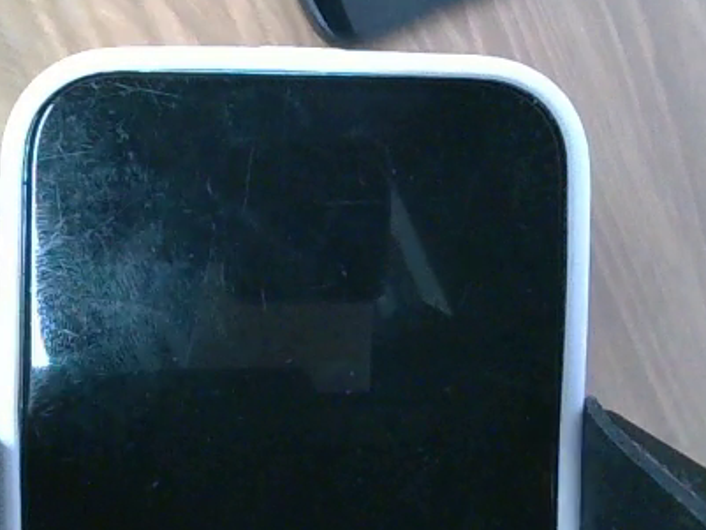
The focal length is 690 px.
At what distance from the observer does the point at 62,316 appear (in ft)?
0.27

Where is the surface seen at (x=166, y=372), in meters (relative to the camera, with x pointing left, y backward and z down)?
(0.023, -0.084, 0.013)

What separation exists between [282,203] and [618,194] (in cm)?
16.9

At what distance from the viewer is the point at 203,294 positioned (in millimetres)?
84

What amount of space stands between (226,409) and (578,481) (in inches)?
1.83

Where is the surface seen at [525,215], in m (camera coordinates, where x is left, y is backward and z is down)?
(-0.022, -0.089, -0.006)

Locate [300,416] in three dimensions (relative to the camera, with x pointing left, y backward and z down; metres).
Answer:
(0.007, -0.087, 0.019)

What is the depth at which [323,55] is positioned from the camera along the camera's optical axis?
0.08 metres

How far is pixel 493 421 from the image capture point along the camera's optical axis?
3.55 inches

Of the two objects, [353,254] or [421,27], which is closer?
[353,254]

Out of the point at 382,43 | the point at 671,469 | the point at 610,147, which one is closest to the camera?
the point at 671,469

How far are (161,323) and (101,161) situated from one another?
0.070 feet

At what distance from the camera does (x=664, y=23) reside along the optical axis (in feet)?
0.76

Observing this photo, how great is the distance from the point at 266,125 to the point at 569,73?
0.536 feet

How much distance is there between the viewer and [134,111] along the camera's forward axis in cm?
8.2

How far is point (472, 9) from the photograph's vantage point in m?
0.21

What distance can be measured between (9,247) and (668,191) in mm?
209

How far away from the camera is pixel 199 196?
8.4 cm

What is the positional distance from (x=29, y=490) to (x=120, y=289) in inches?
1.04

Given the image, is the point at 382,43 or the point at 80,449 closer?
the point at 80,449

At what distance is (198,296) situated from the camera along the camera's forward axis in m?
0.08

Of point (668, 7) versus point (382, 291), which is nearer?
point (382, 291)

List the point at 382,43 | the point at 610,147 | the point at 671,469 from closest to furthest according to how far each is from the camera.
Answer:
the point at 671,469, the point at 382,43, the point at 610,147
